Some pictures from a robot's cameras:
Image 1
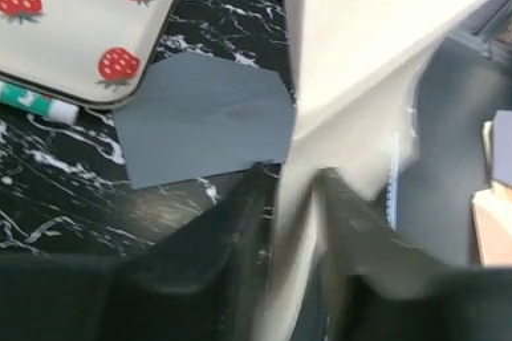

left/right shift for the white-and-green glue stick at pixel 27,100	Left by 26.1 cm
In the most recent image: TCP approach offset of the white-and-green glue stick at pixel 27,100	24.4 cm
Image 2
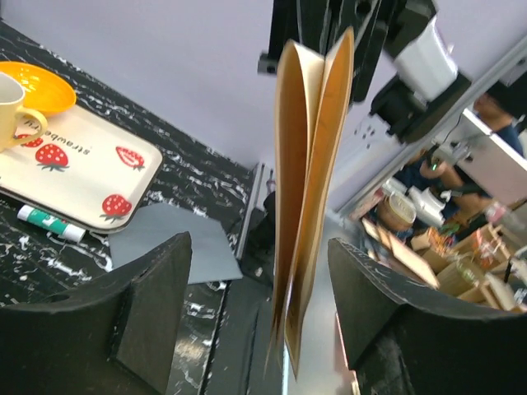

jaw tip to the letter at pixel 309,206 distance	5.2 cm
